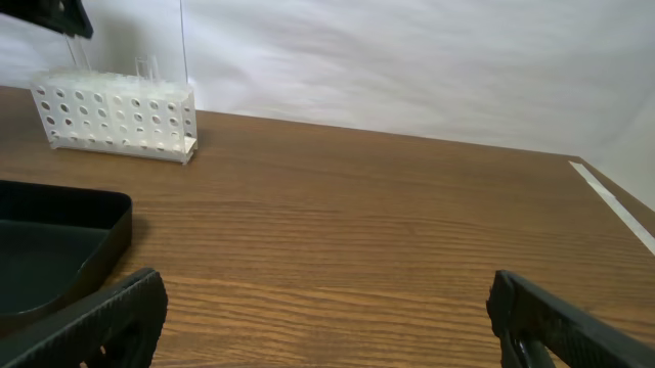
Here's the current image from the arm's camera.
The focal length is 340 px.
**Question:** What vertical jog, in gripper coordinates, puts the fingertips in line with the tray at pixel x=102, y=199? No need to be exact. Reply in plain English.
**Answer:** In the gripper's frame, the vertical correction needed to align with the tray at pixel x=102, y=199 is 9 centimeters down.

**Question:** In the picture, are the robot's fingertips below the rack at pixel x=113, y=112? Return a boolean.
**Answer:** True.

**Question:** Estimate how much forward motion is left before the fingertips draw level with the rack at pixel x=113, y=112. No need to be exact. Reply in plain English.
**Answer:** Measured along the approach axis, the fingertips are short of the rack at pixel x=113, y=112 by 33 centimeters.

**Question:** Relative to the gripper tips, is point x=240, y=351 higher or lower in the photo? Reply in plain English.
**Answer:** Point x=240, y=351 is lower in the photo.

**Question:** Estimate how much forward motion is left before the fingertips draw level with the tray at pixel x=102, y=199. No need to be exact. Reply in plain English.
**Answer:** Measured along the approach axis, the fingertips are short of the tray at pixel x=102, y=199 by 20 centimeters.

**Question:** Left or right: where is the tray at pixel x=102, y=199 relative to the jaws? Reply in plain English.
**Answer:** In this image, the tray at pixel x=102, y=199 sits on the gripper's left.

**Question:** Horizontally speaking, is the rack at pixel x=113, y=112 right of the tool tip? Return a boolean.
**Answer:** false

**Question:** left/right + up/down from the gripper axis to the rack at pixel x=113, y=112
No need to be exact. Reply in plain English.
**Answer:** To center the rack at pixel x=113, y=112 on the tool axis, the gripper moves 27 centimeters left and 4 centimeters down.

